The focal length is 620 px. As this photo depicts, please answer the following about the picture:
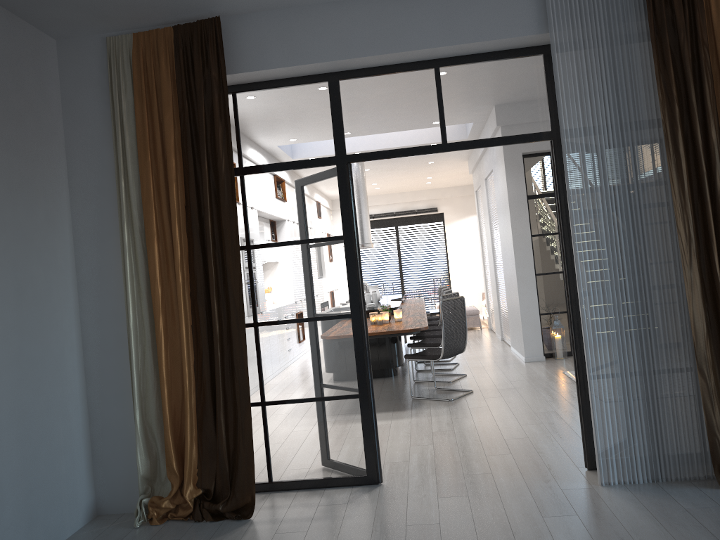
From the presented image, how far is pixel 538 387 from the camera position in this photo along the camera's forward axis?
645 cm

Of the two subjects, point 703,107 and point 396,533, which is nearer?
point 396,533

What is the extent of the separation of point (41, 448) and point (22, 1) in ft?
8.23

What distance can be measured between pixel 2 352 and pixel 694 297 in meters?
3.74

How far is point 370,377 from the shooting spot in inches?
159

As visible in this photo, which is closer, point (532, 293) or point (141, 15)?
point (141, 15)

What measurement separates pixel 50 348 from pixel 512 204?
5.96 m

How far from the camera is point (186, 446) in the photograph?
3741 mm

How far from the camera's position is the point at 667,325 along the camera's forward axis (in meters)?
3.63

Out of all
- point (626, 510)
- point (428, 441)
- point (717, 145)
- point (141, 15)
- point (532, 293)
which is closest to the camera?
point (626, 510)

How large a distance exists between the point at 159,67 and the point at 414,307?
5.61 m

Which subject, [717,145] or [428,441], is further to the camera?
[428,441]

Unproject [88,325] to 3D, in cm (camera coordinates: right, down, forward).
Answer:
(-174, 46, 400)

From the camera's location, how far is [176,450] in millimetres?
3799

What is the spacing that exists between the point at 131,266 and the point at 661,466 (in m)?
3.39

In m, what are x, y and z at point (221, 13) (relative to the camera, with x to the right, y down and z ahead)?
(-0.87, -1.50, 3.91)

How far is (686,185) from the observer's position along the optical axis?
3.52m

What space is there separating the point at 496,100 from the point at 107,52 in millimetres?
2520

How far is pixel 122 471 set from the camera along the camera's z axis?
13.0 feet

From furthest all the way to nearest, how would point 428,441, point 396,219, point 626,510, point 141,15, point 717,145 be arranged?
point 396,219 > point 428,441 > point 141,15 > point 717,145 > point 626,510

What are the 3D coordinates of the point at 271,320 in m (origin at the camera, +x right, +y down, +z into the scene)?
(-0.58, 0.44, 4.12)

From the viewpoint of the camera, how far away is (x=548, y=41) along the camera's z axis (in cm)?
392

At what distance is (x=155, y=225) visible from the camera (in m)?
3.88
